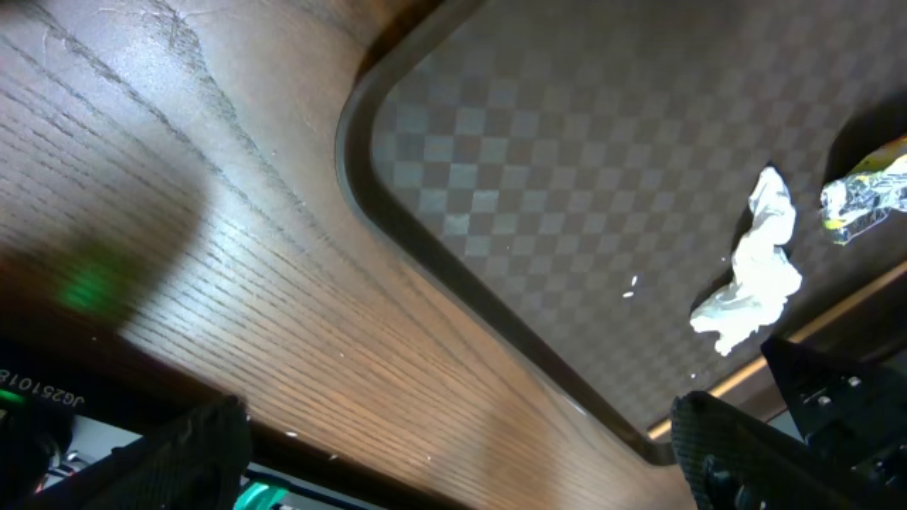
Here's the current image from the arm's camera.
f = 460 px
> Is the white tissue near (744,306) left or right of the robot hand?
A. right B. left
A.
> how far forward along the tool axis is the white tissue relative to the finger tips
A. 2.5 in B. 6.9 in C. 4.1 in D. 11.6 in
B.
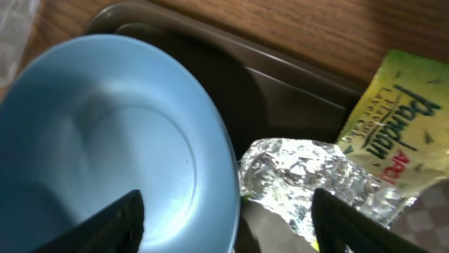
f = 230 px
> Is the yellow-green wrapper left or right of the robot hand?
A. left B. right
B.
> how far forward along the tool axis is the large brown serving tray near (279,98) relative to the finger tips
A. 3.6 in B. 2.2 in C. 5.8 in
A.
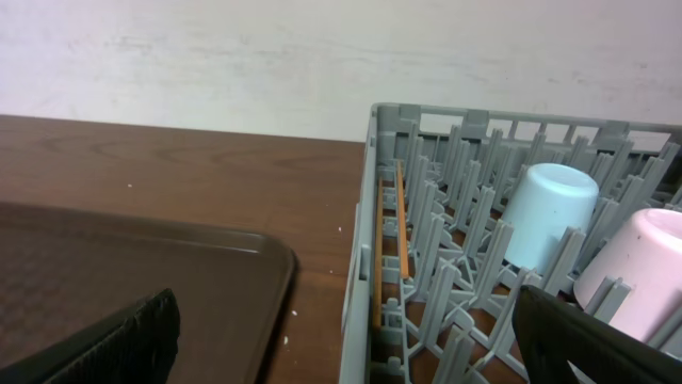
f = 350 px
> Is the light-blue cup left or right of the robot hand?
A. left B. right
B.
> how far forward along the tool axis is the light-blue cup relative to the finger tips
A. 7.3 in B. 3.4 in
A.
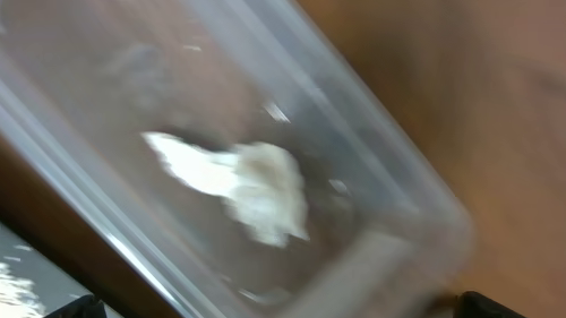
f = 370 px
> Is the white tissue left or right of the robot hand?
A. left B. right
A.
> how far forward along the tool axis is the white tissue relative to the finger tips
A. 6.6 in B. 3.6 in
A.
